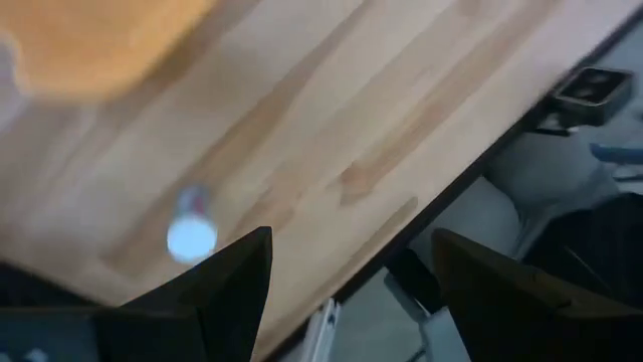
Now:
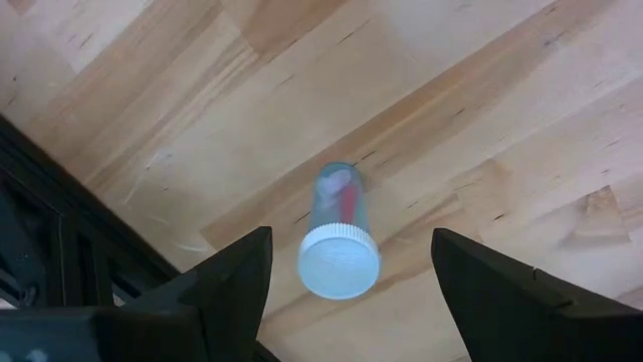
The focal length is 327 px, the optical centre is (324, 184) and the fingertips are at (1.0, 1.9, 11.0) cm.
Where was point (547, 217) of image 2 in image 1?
[327, 189]
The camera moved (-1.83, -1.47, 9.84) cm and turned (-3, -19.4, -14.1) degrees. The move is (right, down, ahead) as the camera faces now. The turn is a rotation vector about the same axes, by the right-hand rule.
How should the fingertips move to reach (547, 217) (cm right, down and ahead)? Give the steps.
In image 1: (327, 189)
Lens distortion: small
Corrected for the turn = (327, 189) rotated by (3, 19.4, 14.1) degrees = (442, 187)
Shift in x = 442 − 547 = -105 px
Pixels from centre = 442 − 324 = 118 px
Depth = (focal length × move right − pixels from centre × move ahead) / shift = (327 × (-1.83) − 118 × 9.84) / (-105) = (-598.41 − 1161.12) / (-105) = -1759.53 / (-105) = 16.8 cm
Right of the camera = (x − centre x) × depth / focal length = (547 − 324) × 16.8 / 327 = 11.5 cm
Down from the camera = (y − centre y) × depth / focal length = (217 − 184) × 16.8 / 327 = 1.7 cm
Offset = (right, down, depth) − fingertips = (11.5, 1.7, 16.8) − (1.0, 1.9, 11.0) = (10.5, -0.2, 5.8) cm
Between the fingers? no
